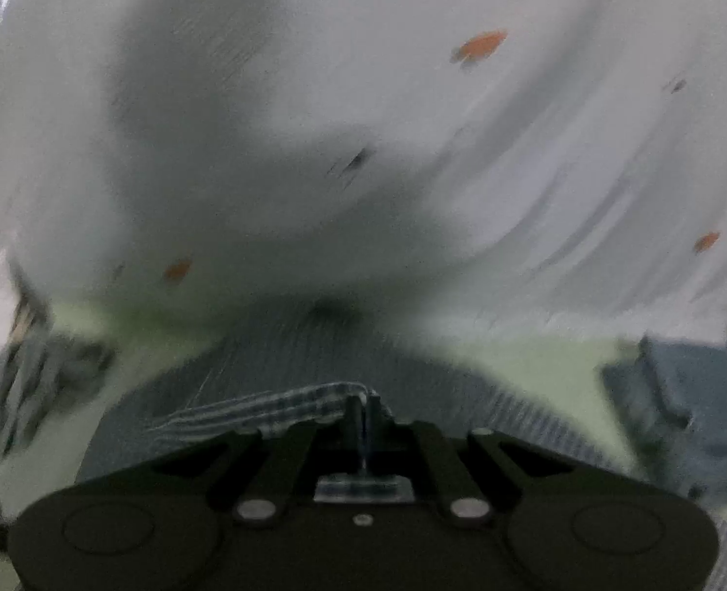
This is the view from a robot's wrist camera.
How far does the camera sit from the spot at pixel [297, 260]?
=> roughly 44.4cm
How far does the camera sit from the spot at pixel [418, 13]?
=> roughly 28.9cm
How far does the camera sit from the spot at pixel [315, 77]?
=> roughly 32.5cm
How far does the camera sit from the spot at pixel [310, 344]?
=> roughly 44.5cm
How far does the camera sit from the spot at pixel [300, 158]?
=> roughly 37.0cm
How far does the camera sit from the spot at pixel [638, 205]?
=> roughly 38.8cm
